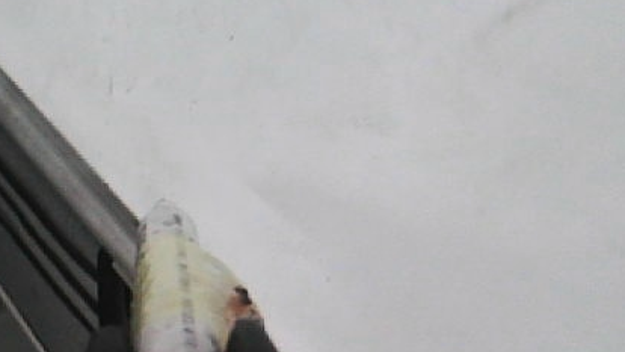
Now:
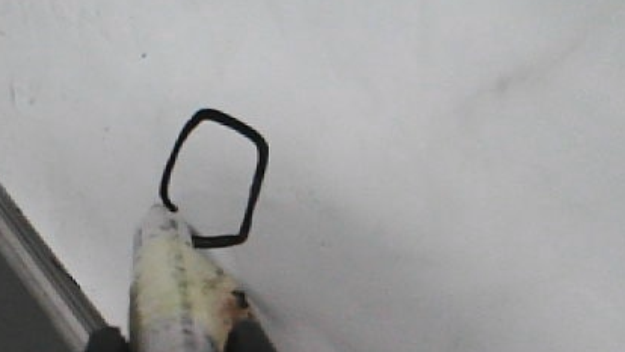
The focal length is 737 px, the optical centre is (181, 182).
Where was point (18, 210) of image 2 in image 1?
[107, 185]
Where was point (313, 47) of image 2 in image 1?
[370, 11]
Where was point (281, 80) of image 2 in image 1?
[344, 39]
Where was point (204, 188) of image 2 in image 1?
[278, 134]
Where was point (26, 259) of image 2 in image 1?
[112, 223]
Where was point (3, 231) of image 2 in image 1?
[92, 203]
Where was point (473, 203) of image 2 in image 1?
[493, 104]
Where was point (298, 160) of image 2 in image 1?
[357, 98]
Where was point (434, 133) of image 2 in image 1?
[462, 59]
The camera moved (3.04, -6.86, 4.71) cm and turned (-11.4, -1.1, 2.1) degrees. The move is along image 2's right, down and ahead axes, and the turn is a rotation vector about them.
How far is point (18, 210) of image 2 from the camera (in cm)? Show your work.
Same point in image 1: (107, 185)
Lens distortion: small
With the camera's turn undone = (107, 185) rotated by (11.4, 1.1, -2.1) degrees = (117, 39)
Disparity in y = 39 - 210 = -171 px
Pixels from centre = 39 - 182 = -143 px
Depth = (focal length * move down - pixels from centre * move ahead) / disparity = (737 * (-6.86) - (-143) * 4.71) / (-171) = (-5055.82 - (-673.53)) / (-171) = -4382.29 / (-171) = 25.6 cm
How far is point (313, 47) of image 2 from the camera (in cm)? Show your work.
Same point in image 1: (370, 11)
Lens distortion: small
With the camera's turn undone = (370, 11) rotated by (11.4, 1.1, -2.1) degrees = (390, -163)
Disparity in y = -163 - 47 = -210 px
Pixels from centre = -163 - 182 = -345 px
Depth = (focal length * move down - pixels from centre * move ahead) / disparity = (737 * (-6.86) - (-345) * 4.71) / (-210) = (-5055.82 - (-1624.95)) / (-210) = -3430.87 / (-210) = 16.3 cm
